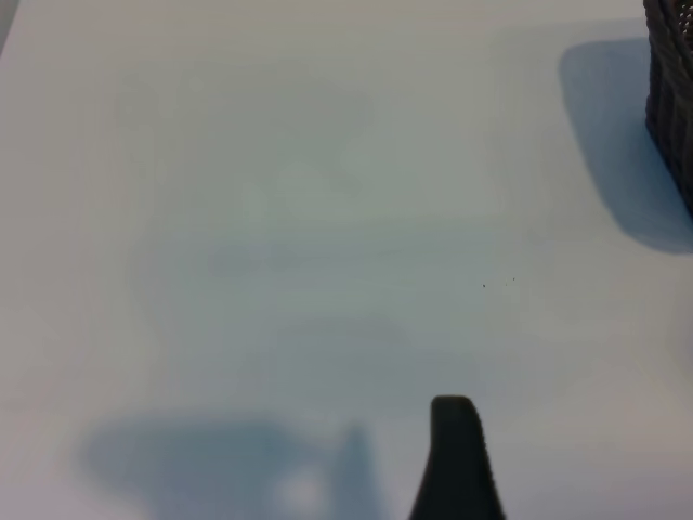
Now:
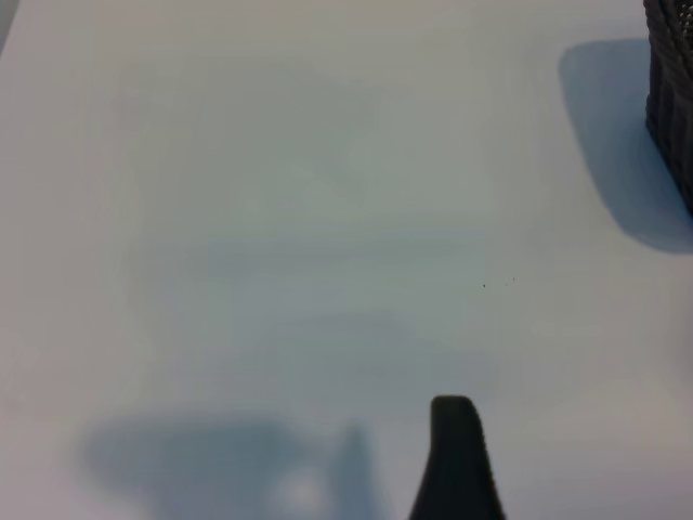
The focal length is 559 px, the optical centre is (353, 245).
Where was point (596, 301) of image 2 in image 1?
[595, 302]
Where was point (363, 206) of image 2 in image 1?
[362, 206]
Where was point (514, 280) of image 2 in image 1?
[514, 280]
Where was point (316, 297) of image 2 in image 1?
[316, 298]
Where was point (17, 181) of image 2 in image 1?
[17, 182]
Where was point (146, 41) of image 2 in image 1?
[146, 42]
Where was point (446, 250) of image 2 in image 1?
[446, 251]
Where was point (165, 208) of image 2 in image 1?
[164, 209]
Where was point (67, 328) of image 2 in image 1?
[66, 329]
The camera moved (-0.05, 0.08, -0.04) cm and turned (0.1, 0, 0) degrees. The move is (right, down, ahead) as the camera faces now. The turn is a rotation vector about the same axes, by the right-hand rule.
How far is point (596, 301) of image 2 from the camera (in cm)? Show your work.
Match in image 1: (595, 302)
Lens distortion: small
Without the rotation = (595, 302) rotated by (-0.1, 0, 0) degrees = (595, 303)
Parallax in y = 303 - 301 = 2 px, too small to triangulate
Depth ≈ 33.9 cm
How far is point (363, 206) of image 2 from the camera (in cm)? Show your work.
Match in image 1: (362, 206)
Lens distortion: small
Without the rotation = (362, 206) rotated by (-0.1, 0, 0) degrees = (362, 207)
Parallax in x = 362 - 363 = -1 px, too small to triangulate
Depth ≈ 37.8 cm
